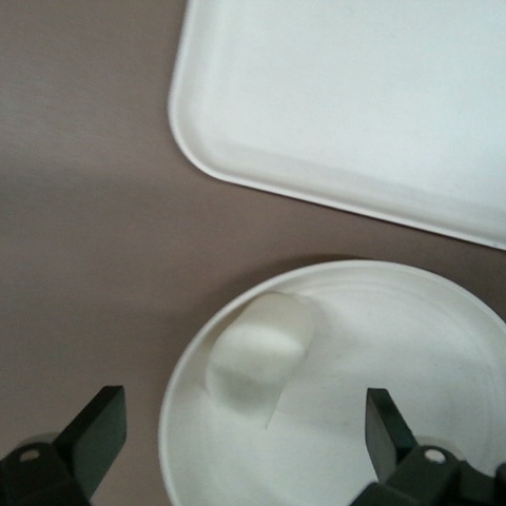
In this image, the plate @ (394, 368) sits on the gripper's right.
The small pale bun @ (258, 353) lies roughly 4 centimetres from the fingertips.
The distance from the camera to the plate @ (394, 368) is 23 centimetres.
